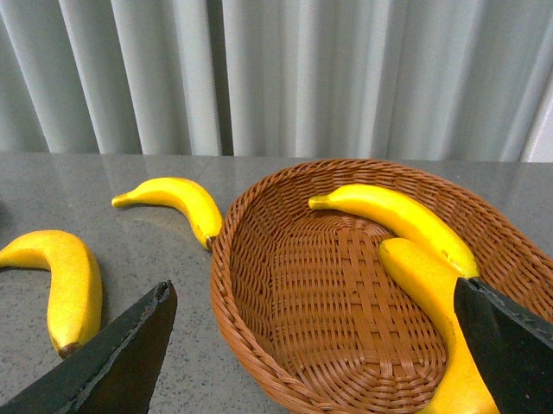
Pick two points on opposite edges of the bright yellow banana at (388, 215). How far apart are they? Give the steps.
Real size ≈ 15.4 cm
Edges: (334, 191), (470, 251)
Size in pixels = √((470 − 334)² + (251 − 191)²) = 149 px
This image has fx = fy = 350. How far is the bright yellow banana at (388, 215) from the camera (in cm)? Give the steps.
Depth = focal length × real size ÷ size in pixels = 350 × 15.4 ÷ 149 = 36.2 cm
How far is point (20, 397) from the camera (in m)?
0.059
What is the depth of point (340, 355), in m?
0.253
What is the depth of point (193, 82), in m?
0.587
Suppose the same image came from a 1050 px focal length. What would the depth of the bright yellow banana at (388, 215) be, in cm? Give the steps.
Depth = focal length × real size ÷ size in pixels = 1050 × 15.4 ÷ 149 = 108.5 cm
